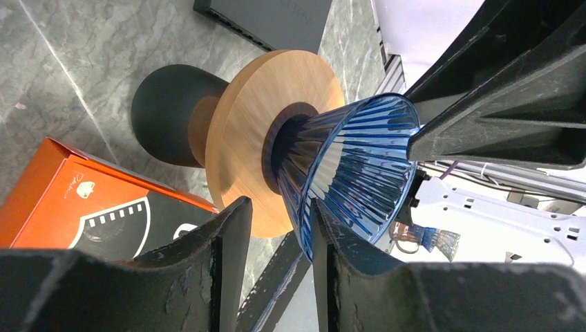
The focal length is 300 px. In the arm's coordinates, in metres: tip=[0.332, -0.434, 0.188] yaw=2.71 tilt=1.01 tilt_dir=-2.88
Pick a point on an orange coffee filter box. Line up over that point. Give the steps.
Orange coffee filter box: pixel (82, 205)
Going straight down, the gripper lands at: (280, 202)
Error right in the image ≈ -0.055 m
Error up in the image ≈ -0.017 m
Image right, in the arm's axes = (cos(yaw), sin(yaw)) = (cos(2.71), sin(2.71)) = (-0.908, 0.418)
Image up, in the arm's axes = (-sin(yaw), cos(yaw)) = (-0.418, -0.908)
Move = error right × image right + error up × image up = -0.055 × (-0.908, 0.418) + (-0.017) × (-0.418, -0.908) = (0.057, -0.008) m
New position = tip + move = (0.332, -0.434) + (0.057, -0.008) = (0.389, -0.442) m
Distance to move = √(0.057² + (-0.008)²) = 0.058 m
Lined up already (within 0.02 m)? 0.058 ≥ 0.02, so no
